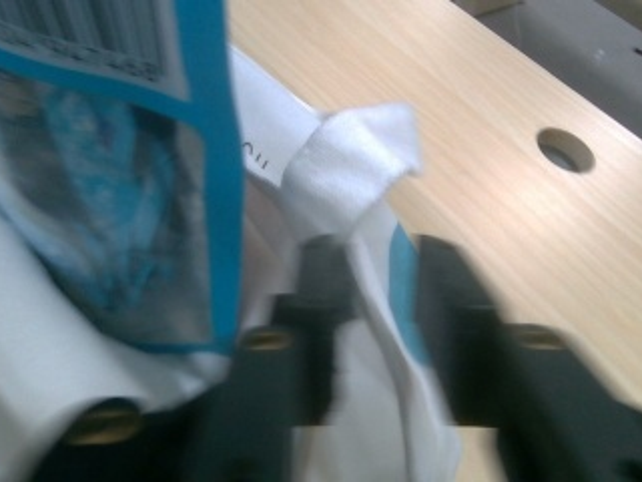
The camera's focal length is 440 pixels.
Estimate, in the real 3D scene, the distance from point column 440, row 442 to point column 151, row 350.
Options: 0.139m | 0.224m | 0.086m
0.139m
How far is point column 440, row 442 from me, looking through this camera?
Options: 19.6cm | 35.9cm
19.6cm
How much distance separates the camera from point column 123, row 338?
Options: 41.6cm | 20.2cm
20.2cm
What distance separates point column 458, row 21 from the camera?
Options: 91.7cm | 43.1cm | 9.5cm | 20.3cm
43.1cm
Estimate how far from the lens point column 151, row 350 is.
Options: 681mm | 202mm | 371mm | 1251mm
202mm
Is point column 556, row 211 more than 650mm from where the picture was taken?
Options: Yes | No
No
